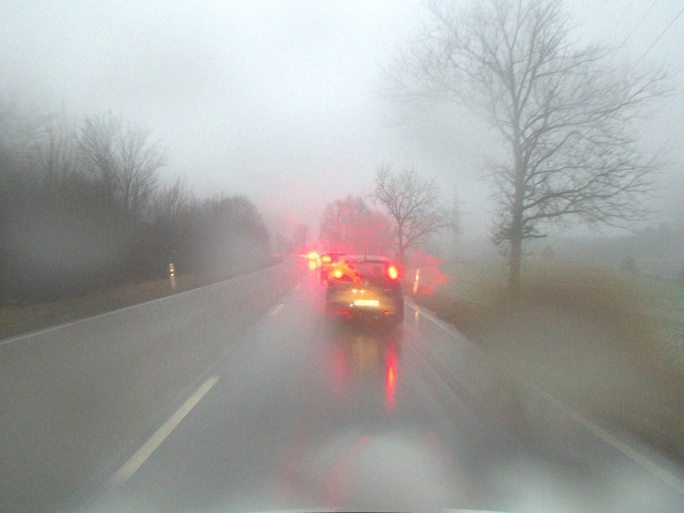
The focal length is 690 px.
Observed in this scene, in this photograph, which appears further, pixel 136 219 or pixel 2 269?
pixel 136 219

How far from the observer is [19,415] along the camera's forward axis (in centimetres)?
645

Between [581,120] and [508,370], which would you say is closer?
[508,370]

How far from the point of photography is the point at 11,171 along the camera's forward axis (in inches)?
869

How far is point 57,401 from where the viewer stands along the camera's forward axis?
7.10 metres

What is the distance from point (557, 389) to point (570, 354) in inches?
50.9

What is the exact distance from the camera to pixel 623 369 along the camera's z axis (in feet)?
27.1

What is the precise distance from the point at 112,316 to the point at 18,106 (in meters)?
11.6

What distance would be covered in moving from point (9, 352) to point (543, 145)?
20.1 m

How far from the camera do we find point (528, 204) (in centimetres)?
2672

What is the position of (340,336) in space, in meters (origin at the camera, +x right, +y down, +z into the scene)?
(-0.02, 1.51, 13.67)

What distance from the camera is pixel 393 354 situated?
13.8 meters

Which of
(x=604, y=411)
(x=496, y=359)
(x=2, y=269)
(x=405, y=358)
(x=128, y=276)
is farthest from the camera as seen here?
(x=128, y=276)

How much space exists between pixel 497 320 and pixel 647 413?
8.69 meters

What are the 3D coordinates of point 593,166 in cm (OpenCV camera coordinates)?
(920, -314, 2510)

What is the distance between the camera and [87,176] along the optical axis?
1181 inches

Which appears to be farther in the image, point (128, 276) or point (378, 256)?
point (128, 276)

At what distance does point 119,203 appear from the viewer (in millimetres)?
70595

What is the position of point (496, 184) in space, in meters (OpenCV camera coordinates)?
(7.09, -3.13, 31.45)

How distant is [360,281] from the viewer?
13.8 meters

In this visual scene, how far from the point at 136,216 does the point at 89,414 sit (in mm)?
67303

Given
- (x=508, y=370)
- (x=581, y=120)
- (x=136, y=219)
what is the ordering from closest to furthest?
(x=508, y=370), (x=581, y=120), (x=136, y=219)

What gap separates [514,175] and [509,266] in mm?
3432
